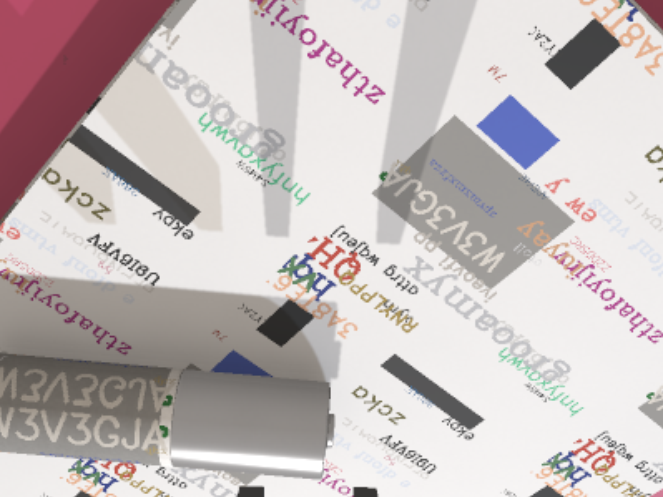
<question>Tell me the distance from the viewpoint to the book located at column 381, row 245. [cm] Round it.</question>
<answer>About 16 cm</answer>
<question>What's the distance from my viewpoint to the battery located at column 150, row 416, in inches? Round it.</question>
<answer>About 6 in</answer>
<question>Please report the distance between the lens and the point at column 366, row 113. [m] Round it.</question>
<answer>About 0.15 m</answer>
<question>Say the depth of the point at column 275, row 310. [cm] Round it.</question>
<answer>About 17 cm</answer>
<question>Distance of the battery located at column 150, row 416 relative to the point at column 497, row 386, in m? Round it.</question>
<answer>About 0.07 m</answer>
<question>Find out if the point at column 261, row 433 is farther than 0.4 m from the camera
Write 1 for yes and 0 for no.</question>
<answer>0</answer>
